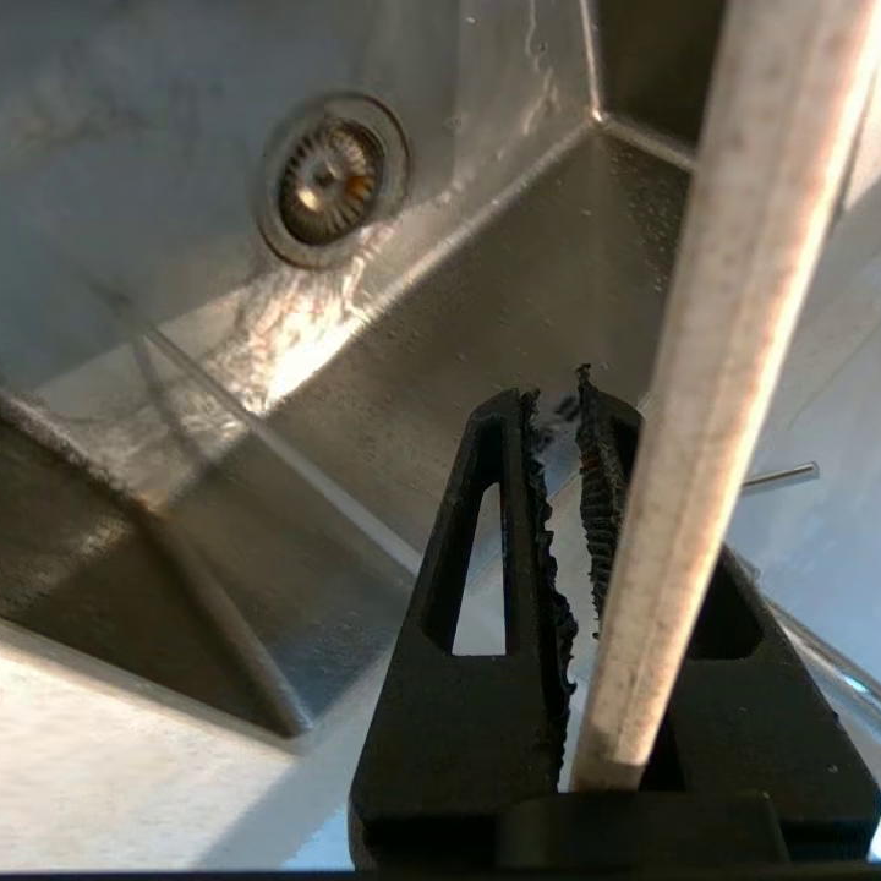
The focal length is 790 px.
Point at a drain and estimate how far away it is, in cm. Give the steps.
Pixel: (337, 157)
Edge pixels: (266, 240), (391, 115)
Size in the image = √((391 − 266)² + (240 − 115)²) = 177 px
Physical size ≈ 11.5 cm
Depth = focal length × physical size / size in the image = 790 × 11.5 / 177 = 51.3 cm
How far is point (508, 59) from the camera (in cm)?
54.9
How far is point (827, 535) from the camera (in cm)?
55.1
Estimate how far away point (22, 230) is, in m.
0.397
